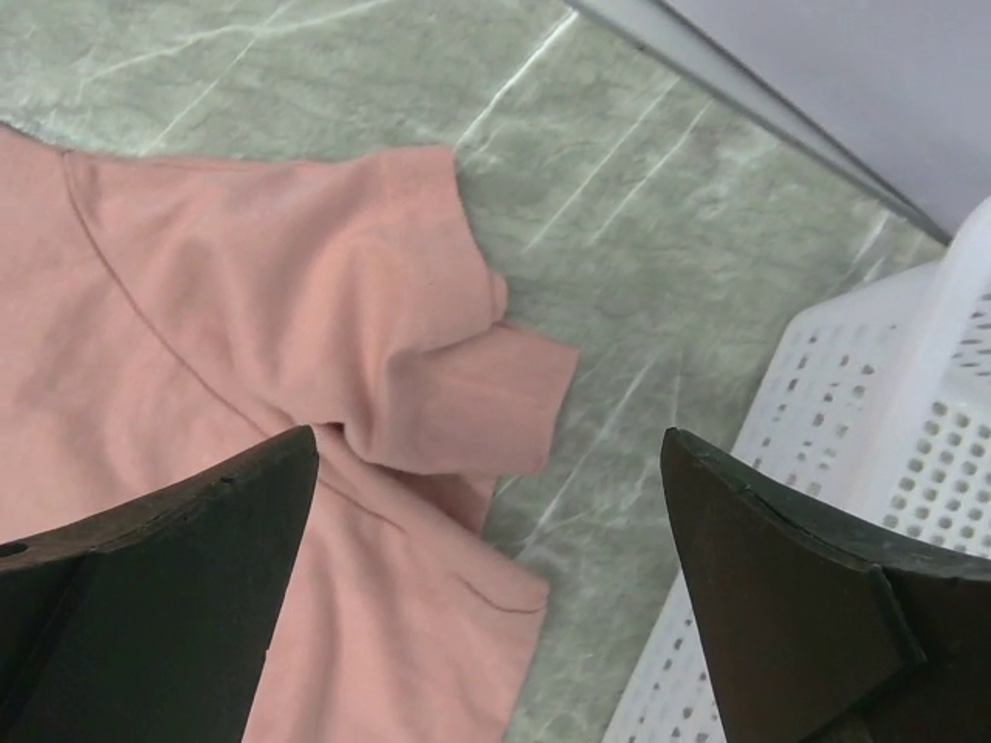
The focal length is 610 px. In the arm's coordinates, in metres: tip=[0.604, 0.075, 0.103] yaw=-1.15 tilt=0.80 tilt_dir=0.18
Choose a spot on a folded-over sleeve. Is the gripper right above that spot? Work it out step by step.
Folded-over sleeve: at (449, 372)
Where the gripper would land: (443, 395)
Error right in the image ≈ 0.002 m
Error up in the image ≈ 0.009 m
Image right, in the arm's axes = (cos(yaw), sin(yaw)) = (cos(-1.15), sin(-1.15)) = (0.408, -0.913)
Image up, in the arm's axes = (-sin(yaw), cos(yaw)) = (0.913, 0.408)
Move = error right * image right + error up * image up = 0.002 * (0.408, -0.913) + 0.009 * (0.913, 0.408) = (0.009, 0.002) m
Target = tip + move = (0.604, 0.075) + (0.009, 0.002) = (0.613, 0.077) m
Length of the move = sqrt(0.009^2 + 0.002^2) = 0.009 m
Lined up (within 0.02 m)? 0.009 < 0.02, so yes
